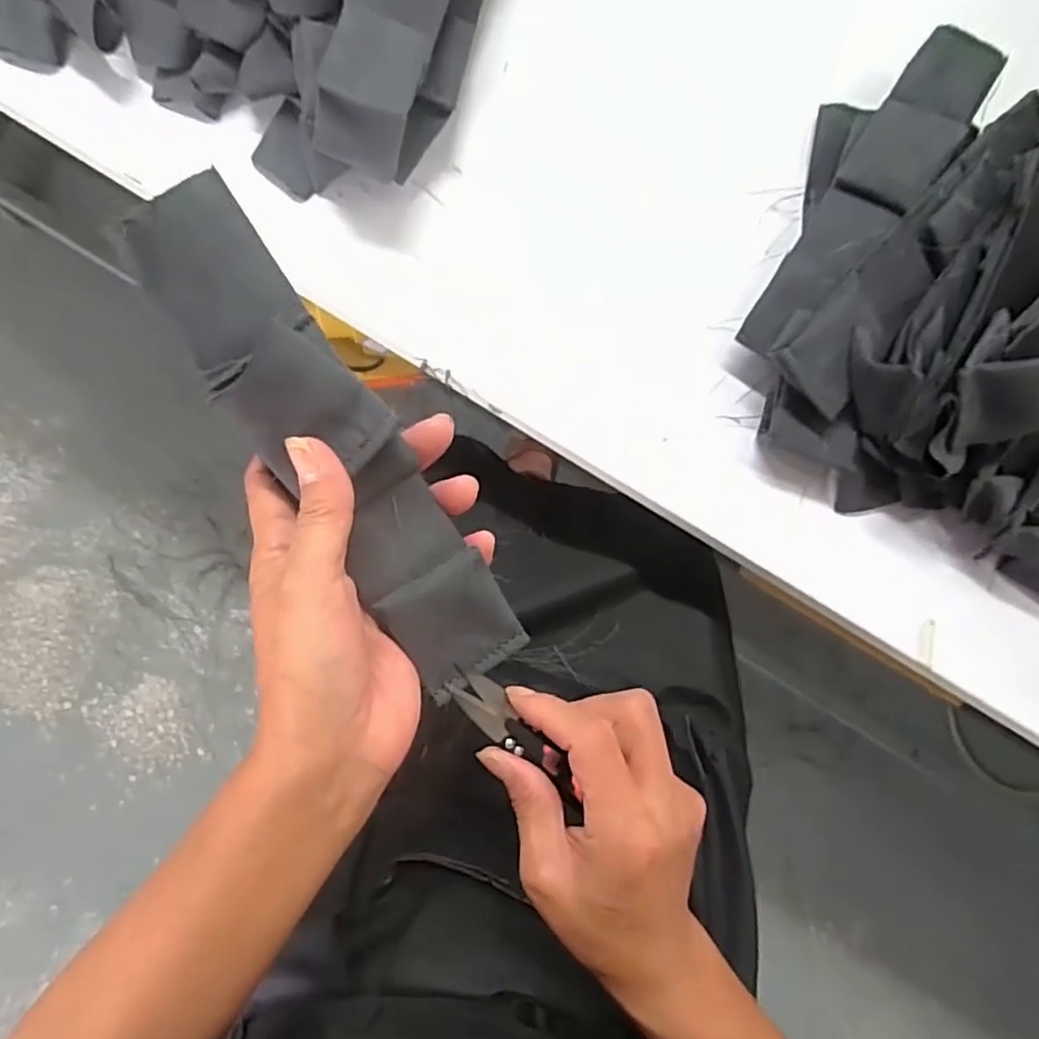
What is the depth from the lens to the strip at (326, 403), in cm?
23.5
